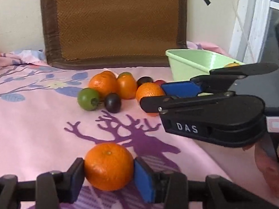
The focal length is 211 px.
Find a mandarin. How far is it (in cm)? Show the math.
Location: (109, 166)
Opposite edges: (109, 142), (109, 191)
Size in pixels = 191 - 142 = 49 px
Real size: about 3.3 cm
Depth = focal length * real size / size in pixels = 211 * 3.3 / 49 = 14.2 cm
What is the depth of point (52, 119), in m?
0.25
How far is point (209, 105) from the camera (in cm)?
15.0
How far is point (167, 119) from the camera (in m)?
0.17
